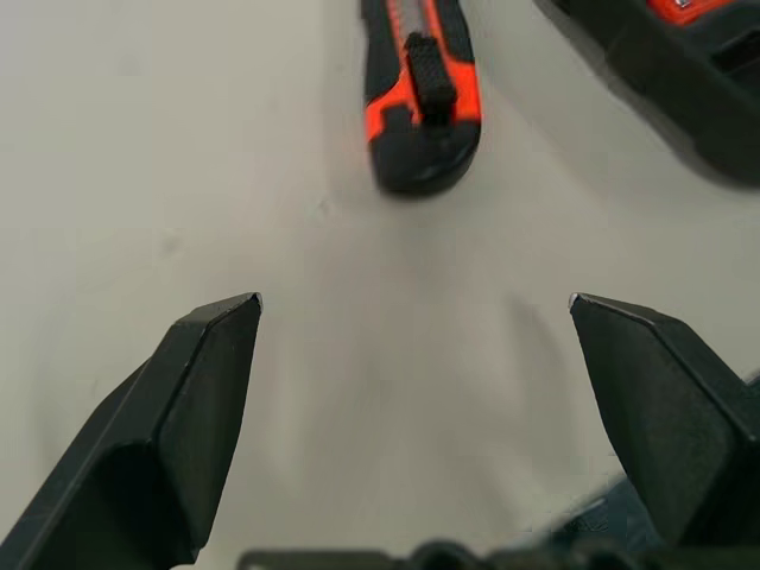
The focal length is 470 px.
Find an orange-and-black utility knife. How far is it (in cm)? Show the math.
Position in the image: (423, 94)
Edges: (366, 99), (479, 94)
Apparent size = √((479 - 366)² + (99 - 94)²) = 113 px
Physical size ≈ 3.6 cm
Distance = focal length · physical size / apparent size = 470 · 3.6 / 113 = 15.0 cm
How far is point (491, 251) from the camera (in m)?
0.14
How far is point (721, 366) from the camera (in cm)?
6.7
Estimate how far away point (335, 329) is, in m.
0.14
